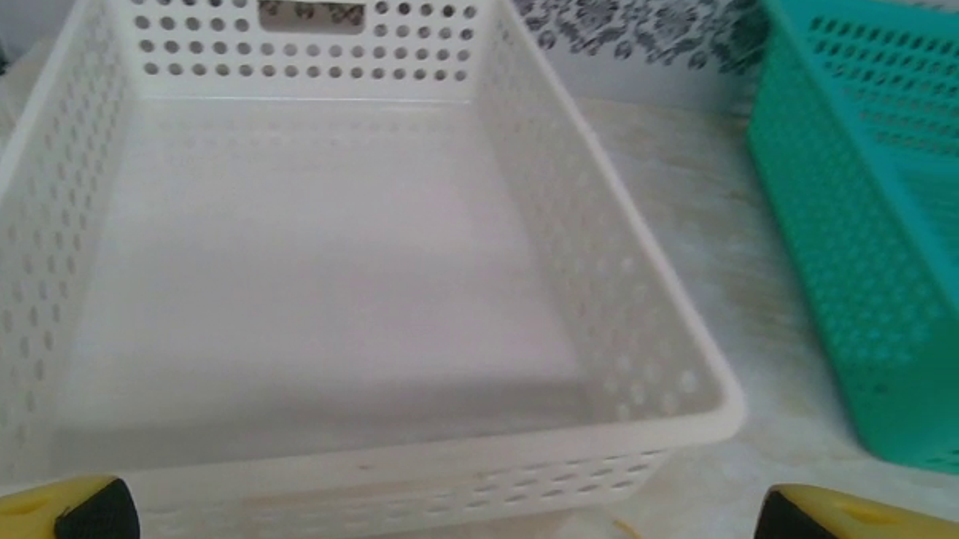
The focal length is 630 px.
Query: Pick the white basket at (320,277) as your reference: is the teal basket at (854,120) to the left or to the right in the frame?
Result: right
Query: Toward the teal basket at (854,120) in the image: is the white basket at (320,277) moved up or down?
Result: up
